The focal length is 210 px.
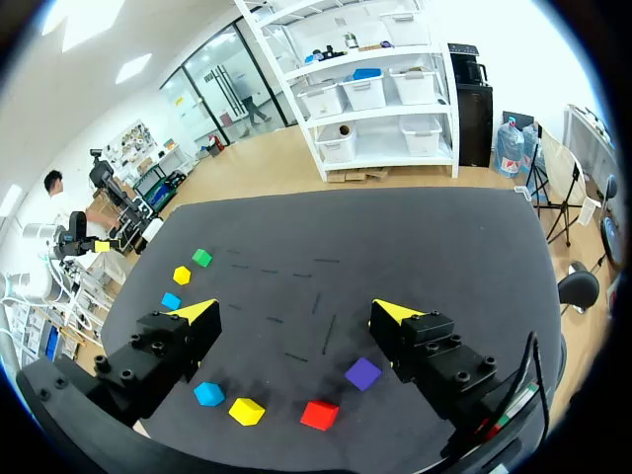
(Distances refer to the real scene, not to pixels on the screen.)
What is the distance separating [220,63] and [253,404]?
400.4 cm

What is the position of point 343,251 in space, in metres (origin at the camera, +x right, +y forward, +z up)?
(0.067, 0.343, -0.035)

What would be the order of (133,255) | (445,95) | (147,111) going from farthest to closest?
1. (147,111)
2. (133,255)
3. (445,95)

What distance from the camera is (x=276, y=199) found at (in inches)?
20.47

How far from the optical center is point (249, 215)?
521 millimetres

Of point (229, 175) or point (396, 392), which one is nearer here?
point (396, 392)

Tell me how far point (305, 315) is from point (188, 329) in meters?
0.24

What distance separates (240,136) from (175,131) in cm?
150.5

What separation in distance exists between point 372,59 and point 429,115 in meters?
0.61

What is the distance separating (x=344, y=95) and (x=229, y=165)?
2.28 meters

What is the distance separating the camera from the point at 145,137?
2883mm

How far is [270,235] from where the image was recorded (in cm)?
44.1

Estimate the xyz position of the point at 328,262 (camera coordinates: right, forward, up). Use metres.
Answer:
(0.042, 0.339, -0.052)

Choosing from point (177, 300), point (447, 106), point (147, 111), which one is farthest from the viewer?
point (147, 111)

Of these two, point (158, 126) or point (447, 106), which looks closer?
point (447, 106)

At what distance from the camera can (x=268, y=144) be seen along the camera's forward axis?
2981 millimetres

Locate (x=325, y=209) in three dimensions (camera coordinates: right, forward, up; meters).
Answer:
(0.046, 0.428, 0.042)

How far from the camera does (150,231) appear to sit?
1978 mm

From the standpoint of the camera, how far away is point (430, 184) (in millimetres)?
1308

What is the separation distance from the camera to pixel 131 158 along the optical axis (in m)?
2.74

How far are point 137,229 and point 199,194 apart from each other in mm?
1065

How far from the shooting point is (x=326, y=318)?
274 mm

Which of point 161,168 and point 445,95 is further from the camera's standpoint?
point 161,168
